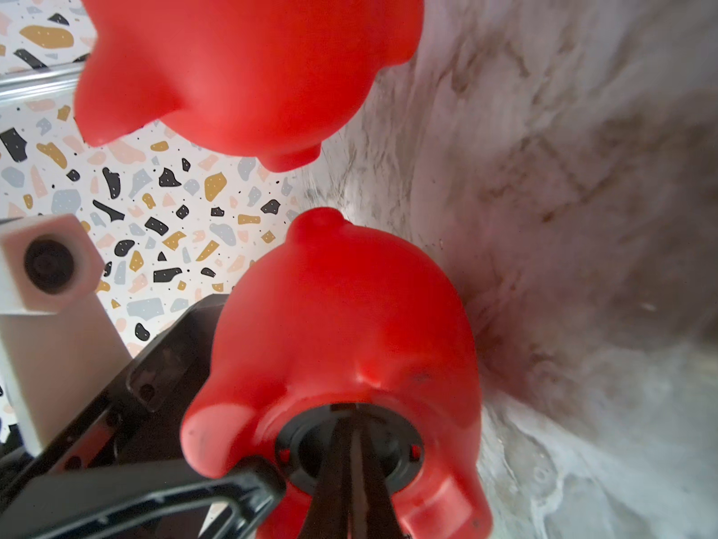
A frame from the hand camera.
Depth comparison of the surface at <606, 184> and the surface at <409, 509>: the farther is the surface at <409, 509>.
Depth comparison of the surface at <532, 467> and the surface at <428, 392>: the farther is the surface at <532, 467>.
Depth comparison of the surface at <190, 350> and the surface at <421, 279>: the farther is the surface at <190, 350>.
